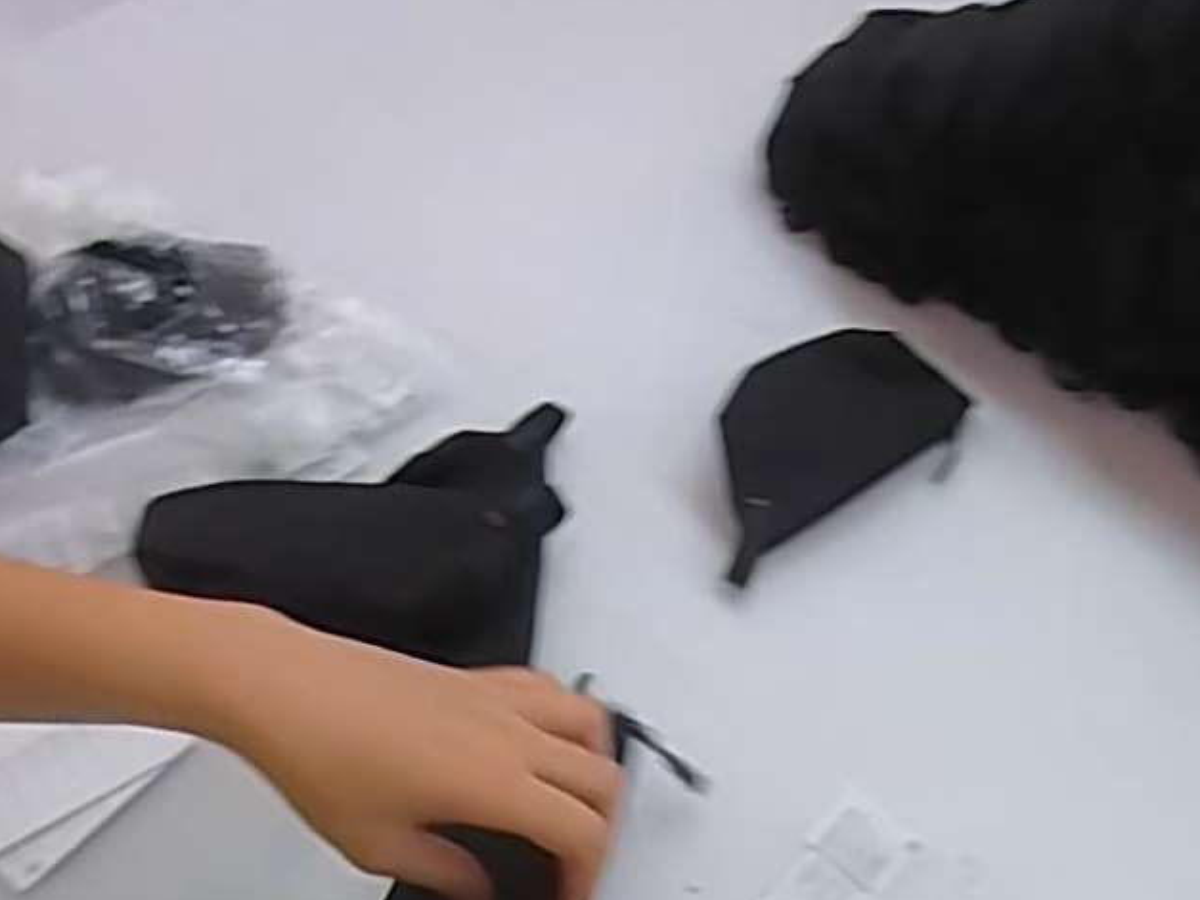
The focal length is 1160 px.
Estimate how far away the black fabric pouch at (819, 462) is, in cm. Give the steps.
Endpoints: (727, 573), (971, 404)
Real span ≈ 18.0 cm
Span in the image = √((971 − 727)² + (573 − 404)²) = 297 px
Depth = focal length × real span ÷ span in the image = 1160 × 18.0 ÷ 297 = 70.3 cm
